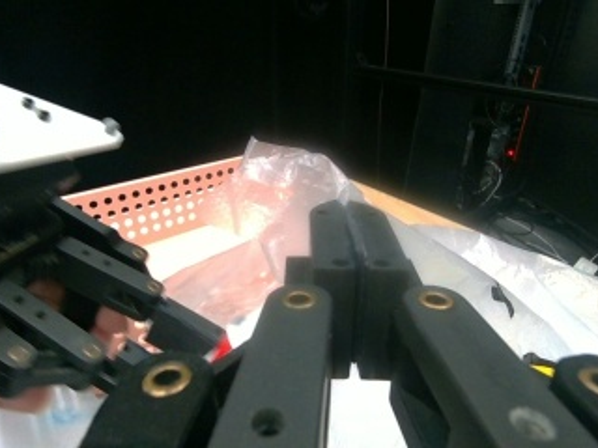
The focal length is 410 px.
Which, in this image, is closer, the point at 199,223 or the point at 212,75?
the point at 199,223

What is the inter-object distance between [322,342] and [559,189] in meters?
2.02

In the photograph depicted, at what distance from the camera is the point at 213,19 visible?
1213 millimetres

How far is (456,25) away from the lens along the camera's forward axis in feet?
4.47

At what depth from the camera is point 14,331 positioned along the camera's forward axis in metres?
0.15

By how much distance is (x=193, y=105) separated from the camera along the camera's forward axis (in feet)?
4.11

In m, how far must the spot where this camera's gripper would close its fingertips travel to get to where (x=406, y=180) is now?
1.61

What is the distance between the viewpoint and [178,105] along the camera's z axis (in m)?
1.22

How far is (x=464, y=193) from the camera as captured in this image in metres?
1.85

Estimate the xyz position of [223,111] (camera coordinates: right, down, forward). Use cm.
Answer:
(-24.7, -37.0, 133.7)

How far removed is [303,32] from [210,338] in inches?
57.76

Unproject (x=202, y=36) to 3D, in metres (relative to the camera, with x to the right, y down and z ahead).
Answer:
(-0.283, -0.555, 1.204)

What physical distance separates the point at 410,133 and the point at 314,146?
36.9 cm

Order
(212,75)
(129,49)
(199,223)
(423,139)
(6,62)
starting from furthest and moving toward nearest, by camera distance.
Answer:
(423,139) → (212,75) → (129,49) → (6,62) → (199,223)

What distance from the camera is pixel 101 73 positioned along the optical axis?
40.78 inches

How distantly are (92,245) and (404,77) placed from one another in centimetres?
125.1

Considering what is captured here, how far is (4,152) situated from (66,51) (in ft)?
3.37

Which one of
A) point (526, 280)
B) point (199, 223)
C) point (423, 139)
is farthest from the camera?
point (423, 139)

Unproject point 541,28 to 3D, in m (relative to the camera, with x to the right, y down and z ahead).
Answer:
(1.028, -0.830, 1.681)

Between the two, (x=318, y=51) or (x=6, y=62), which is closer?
(x=6, y=62)

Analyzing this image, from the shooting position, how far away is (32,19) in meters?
0.90

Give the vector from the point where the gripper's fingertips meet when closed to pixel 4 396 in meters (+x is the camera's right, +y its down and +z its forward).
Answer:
(-0.113, 0.053, 0.029)

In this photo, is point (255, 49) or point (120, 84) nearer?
point (120, 84)

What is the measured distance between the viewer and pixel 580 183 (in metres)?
1.62

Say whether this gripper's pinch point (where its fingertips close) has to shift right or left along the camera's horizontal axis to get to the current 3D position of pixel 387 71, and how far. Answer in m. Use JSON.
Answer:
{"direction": "right", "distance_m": 0.279}

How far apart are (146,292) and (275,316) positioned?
133 mm

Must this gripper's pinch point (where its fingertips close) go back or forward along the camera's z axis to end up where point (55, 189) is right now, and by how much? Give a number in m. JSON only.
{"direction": "forward", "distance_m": 0.044}
